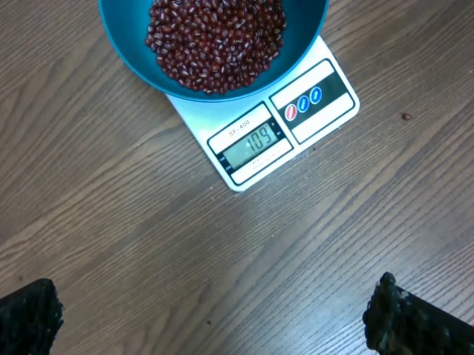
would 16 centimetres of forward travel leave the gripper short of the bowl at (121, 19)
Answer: Yes.
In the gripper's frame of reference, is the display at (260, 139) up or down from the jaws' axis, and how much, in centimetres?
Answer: Down 3.2 centimetres.
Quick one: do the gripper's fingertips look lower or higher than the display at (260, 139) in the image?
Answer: Lower.
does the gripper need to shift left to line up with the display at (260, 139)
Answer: No.
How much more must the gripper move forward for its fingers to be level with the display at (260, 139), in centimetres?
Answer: About 23.6 centimetres.
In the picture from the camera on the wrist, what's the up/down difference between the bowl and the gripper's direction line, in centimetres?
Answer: Up 7.4 centimetres.
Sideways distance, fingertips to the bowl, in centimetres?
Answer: Left 7.8 centimetres.
